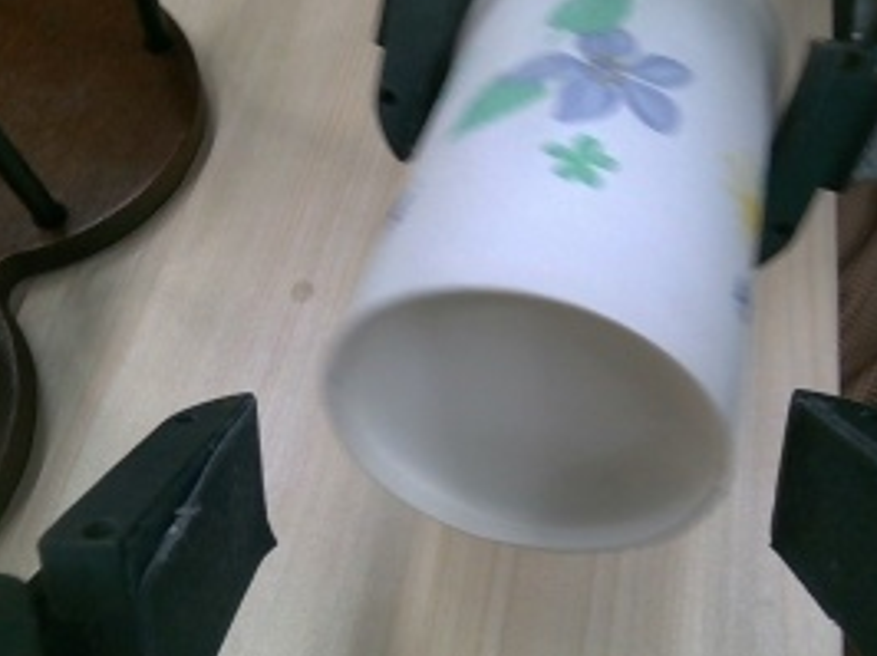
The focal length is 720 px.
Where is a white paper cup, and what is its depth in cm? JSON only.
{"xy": [535, 357], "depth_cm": 8.4}
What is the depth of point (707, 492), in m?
0.09
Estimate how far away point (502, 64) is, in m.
0.10
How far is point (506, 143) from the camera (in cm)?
9.1
